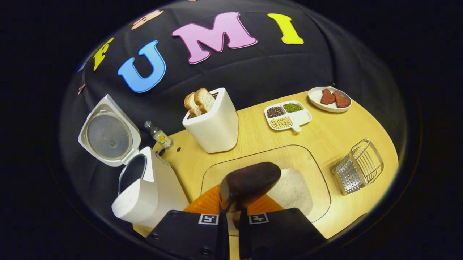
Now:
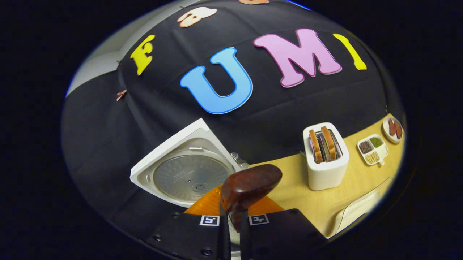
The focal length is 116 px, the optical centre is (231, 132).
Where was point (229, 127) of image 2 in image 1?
[152, 102]
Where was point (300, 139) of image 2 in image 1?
hidden
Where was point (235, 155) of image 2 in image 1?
[148, 122]
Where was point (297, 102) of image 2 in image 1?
[202, 74]
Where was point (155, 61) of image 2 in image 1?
[106, 58]
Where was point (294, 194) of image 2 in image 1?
[193, 155]
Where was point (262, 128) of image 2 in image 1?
[174, 100]
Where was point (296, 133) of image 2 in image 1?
hidden
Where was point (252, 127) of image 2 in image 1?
[166, 100]
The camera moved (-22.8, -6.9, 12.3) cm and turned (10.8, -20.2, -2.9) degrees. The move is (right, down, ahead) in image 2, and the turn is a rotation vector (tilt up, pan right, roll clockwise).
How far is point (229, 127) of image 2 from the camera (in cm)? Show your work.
Match in image 1: (152, 102)
Lens distortion: too large to triangulate
Depth ≈ 56.1 cm
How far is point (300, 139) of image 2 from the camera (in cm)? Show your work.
Match in image 1: hidden, so can't triangulate
Depth ≈ 50.9 cm
